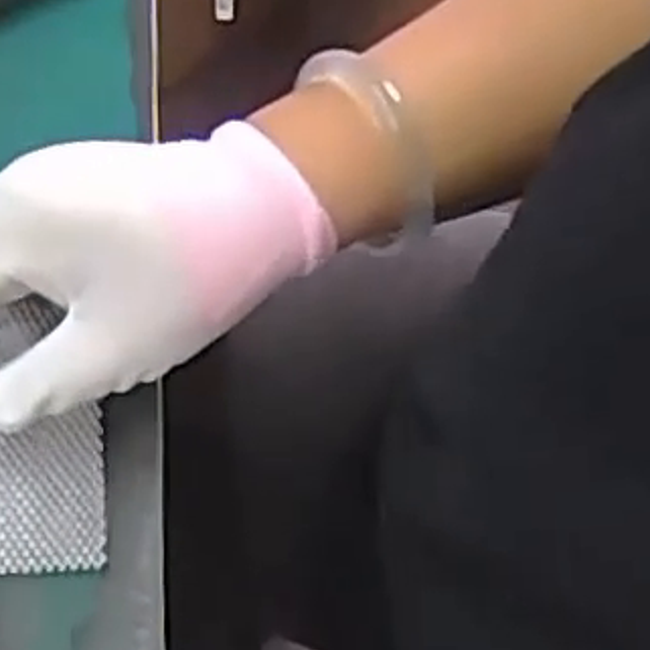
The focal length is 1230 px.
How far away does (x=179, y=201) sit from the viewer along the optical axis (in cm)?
39.9

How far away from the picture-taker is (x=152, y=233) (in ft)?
1.283

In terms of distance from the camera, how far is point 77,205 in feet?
1.289

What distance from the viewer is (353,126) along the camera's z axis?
0.430m

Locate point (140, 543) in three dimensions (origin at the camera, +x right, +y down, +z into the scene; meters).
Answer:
(-0.065, 0.078, 0.430)

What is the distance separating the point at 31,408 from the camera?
0.401m

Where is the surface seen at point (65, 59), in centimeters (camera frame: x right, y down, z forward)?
(-11.1, -11.3, 52.4)

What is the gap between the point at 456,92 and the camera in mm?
432

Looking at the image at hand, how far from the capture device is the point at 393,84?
0.434 m

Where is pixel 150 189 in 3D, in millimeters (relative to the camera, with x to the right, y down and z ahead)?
(-58, -44, 404)

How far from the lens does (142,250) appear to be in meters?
0.390

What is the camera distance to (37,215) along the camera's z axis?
0.382 m
